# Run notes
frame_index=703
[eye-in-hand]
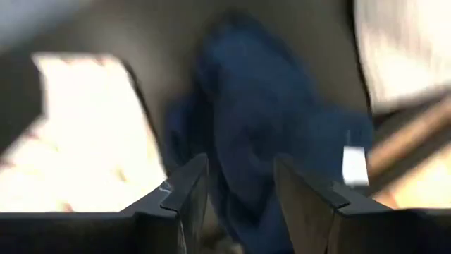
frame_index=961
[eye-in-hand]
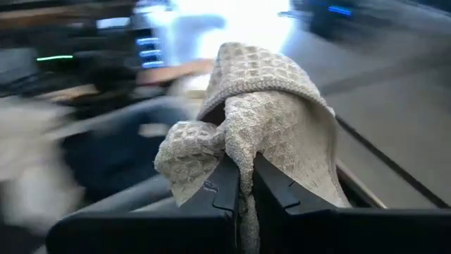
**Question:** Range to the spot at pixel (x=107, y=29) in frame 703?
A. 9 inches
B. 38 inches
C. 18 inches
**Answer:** A

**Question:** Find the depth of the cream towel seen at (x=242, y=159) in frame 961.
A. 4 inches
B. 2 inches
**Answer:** A

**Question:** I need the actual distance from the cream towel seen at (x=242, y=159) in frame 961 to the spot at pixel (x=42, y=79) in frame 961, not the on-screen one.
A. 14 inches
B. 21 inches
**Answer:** B

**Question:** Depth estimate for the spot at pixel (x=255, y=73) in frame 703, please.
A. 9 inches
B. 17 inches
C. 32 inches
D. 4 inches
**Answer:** A

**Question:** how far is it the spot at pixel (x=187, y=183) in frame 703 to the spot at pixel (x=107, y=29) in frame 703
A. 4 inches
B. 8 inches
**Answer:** B

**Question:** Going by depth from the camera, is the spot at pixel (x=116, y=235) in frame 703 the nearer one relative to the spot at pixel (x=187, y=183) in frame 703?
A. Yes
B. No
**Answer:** A

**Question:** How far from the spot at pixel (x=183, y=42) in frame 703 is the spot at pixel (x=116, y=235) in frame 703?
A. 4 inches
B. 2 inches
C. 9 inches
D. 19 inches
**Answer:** C

